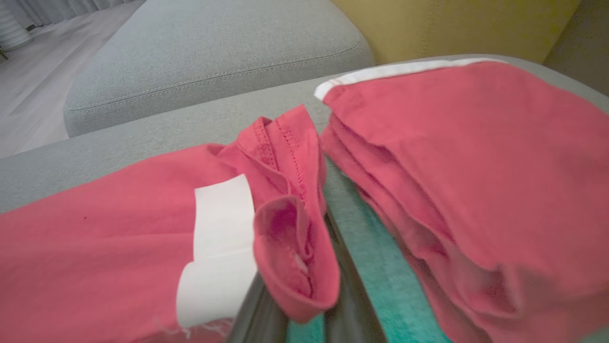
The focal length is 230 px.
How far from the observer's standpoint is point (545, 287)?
0.07 m

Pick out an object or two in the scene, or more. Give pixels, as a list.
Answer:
- garment [95, 238]

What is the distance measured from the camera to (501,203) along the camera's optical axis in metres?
0.09

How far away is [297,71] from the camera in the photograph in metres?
0.36

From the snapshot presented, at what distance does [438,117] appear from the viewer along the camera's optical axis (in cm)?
11.8

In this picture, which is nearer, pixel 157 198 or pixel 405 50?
pixel 157 198

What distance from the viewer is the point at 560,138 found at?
4.45 inches

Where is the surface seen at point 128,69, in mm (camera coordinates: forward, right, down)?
(366, -283, -195)

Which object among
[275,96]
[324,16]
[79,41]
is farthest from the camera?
[79,41]

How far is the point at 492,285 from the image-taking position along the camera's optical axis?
0.08 meters

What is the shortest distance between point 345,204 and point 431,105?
0.07m

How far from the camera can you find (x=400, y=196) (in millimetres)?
100

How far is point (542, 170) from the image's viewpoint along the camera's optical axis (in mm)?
97

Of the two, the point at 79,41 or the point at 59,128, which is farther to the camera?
the point at 79,41

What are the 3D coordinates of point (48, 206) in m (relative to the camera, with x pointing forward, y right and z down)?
(0.125, -0.143, 0.009)

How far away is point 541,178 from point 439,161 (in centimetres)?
4.2

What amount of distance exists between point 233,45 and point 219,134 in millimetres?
263

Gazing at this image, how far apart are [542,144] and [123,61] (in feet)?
1.75
